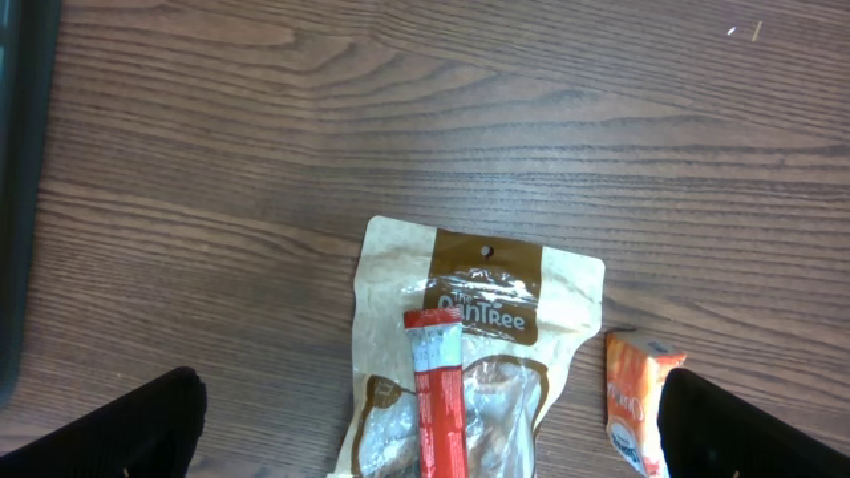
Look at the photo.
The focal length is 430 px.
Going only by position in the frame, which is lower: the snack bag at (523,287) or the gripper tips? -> The gripper tips.
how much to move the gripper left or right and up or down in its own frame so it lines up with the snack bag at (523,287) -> Right: 6.0 centimeters, down: 7.1 centimeters.
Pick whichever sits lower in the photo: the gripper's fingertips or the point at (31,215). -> The gripper's fingertips.
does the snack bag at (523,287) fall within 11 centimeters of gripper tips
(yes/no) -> No.
